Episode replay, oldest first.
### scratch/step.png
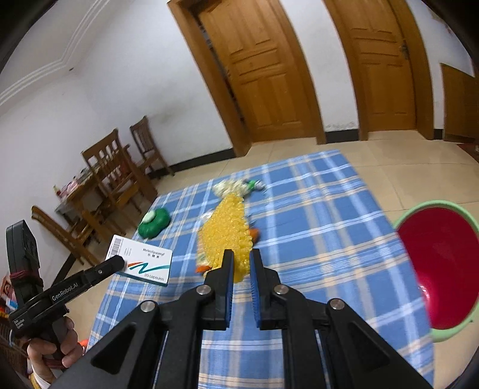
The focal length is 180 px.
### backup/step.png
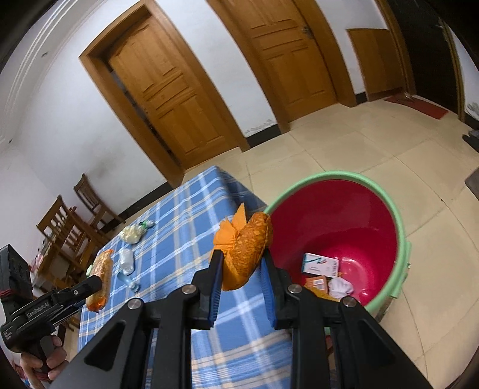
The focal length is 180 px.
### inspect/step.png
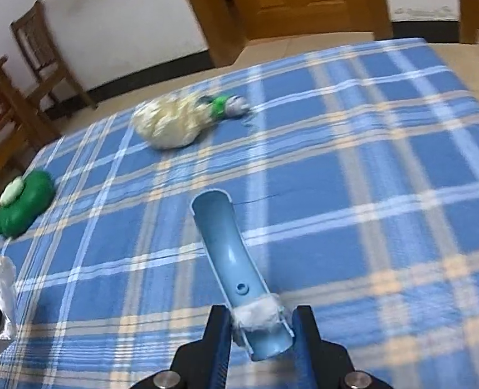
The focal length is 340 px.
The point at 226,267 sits 0.5 ft from the camera.
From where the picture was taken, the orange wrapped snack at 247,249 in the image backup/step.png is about 0.4 ft away.
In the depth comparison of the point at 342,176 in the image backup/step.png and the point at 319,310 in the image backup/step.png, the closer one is the point at 319,310 in the image backup/step.png.
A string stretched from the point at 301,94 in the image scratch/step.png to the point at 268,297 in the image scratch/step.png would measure 6.3 ft.
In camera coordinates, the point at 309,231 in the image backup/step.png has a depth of 1.2 ft.
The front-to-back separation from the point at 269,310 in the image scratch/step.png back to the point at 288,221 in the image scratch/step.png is 0.7 ft.
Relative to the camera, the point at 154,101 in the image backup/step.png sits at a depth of 5.3 ft.
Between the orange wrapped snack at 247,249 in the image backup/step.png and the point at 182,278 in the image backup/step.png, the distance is 0.6 ft.
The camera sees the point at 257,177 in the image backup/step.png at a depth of 4.6 ft.
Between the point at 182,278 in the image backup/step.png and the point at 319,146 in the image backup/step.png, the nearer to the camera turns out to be the point at 182,278 in the image backup/step.png.
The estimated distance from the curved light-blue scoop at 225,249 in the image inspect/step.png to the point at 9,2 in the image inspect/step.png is 8.6 ft.
